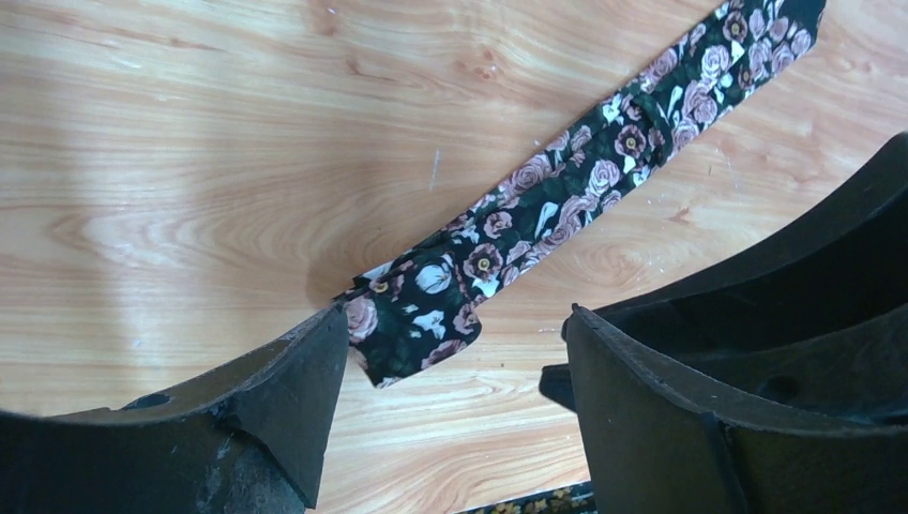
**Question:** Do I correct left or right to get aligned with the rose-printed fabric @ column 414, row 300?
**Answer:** left

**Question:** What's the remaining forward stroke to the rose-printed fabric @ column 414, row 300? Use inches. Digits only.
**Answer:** 1.4

